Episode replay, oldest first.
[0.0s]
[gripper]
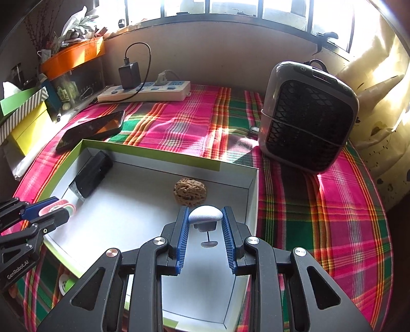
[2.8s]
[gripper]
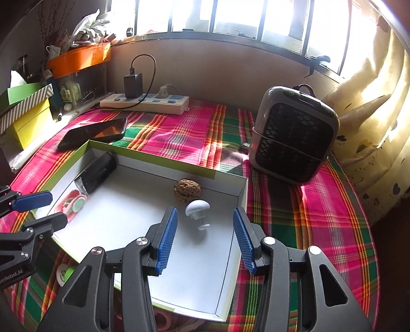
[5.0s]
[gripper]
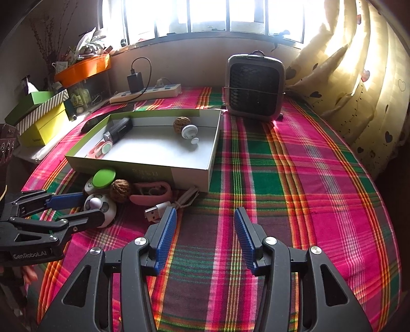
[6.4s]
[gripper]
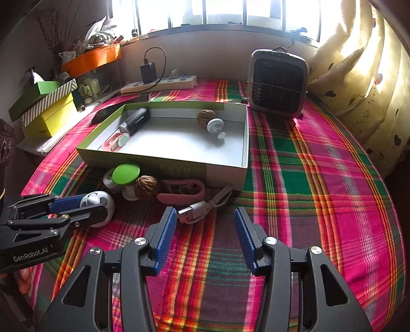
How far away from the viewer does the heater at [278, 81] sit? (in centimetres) 22.6 centimeters
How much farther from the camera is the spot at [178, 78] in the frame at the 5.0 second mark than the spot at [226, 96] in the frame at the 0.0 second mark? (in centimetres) 18.9 centimeters
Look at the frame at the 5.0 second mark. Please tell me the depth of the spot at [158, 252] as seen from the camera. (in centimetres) 7.1 centimeters
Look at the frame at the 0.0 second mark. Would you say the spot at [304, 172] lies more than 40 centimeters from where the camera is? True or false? False
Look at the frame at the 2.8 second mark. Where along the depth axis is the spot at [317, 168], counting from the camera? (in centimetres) 17.9 centimeters
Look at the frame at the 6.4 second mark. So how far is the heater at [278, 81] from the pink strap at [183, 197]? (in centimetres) 25.3 centimeters
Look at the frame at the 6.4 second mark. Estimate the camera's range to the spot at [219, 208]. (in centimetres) 15.2 centimeters
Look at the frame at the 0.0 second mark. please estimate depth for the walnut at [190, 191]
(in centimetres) 13.9 centimeters
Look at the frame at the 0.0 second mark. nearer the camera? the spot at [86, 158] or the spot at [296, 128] The spot at [296, 128]
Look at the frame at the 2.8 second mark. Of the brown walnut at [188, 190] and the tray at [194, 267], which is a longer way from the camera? The brown walnut
